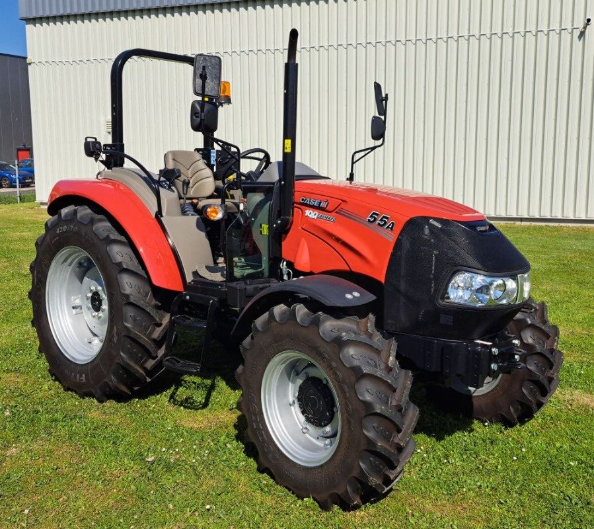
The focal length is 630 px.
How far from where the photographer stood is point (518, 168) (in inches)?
489

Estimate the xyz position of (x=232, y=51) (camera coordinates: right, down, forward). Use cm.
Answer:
(-145, -477, 1419)

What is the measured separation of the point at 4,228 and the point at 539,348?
12.1 m

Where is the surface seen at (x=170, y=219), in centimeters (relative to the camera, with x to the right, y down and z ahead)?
(-82, -29, 411)

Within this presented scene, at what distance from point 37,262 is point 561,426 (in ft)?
12.2

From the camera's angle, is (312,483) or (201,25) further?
(201,25)

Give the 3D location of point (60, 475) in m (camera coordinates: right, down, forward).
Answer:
(-1.24, 1.10, 3.32)

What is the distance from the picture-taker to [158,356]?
3.96m

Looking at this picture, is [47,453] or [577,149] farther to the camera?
[577,149]

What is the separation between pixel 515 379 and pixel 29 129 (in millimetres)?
35988

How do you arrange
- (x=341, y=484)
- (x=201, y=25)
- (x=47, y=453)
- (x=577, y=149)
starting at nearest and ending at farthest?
(x=341, y=484)
(x=47, y=453)
(x=577, y=149)
(x=201, y=25)

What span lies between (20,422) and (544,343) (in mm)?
3191

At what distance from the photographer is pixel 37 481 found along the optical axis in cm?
325

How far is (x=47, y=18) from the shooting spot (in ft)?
52.3

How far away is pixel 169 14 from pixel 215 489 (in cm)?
1369

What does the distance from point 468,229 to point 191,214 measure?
1.98 meters

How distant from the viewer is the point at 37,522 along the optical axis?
2916mm

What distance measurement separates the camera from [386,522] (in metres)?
2.93

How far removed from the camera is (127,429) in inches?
151

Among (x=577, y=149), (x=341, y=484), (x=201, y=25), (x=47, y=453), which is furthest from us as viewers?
(x=201, y=25)

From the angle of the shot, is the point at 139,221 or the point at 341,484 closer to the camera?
the point at 341,484

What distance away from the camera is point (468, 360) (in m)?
3.07

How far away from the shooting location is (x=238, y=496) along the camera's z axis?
3.12 metres
